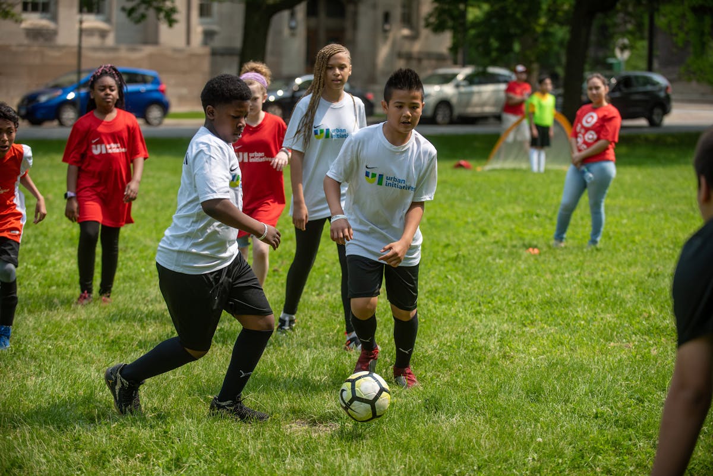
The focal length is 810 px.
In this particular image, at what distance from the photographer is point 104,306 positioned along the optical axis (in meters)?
7.07

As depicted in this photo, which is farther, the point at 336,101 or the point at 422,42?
the point at 422,42

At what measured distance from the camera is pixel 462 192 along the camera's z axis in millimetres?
14016

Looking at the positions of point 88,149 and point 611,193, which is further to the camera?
point 611,193

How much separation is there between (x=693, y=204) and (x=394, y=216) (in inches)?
372

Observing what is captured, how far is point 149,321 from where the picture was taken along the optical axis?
6.66 meters

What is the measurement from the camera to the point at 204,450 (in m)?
4.15

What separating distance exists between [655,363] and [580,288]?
225 cm

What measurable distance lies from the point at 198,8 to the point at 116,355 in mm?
35898

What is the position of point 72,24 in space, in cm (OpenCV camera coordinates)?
(-1248, -937, 3578)

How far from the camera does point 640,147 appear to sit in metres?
22.5

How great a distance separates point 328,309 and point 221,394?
2.60 meters

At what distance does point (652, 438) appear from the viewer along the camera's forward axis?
14.3ft

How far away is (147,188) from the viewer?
14.2 meters

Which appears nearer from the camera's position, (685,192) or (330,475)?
(330,475)

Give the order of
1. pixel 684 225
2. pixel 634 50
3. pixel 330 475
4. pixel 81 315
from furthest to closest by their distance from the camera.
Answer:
pixel 634 50
pixel 684 225
pixel 81 315
pixel 330 475

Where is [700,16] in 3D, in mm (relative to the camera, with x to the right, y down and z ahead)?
(8720, -5607, 20672)

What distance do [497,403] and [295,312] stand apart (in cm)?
218

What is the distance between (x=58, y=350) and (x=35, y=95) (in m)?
23.1

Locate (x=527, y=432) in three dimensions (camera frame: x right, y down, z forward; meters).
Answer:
(0.92, 1.05, 4.39)

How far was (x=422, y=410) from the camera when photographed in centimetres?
469

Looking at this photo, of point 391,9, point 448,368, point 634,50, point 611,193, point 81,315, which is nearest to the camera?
point 448,368

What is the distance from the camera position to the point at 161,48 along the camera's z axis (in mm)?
36875
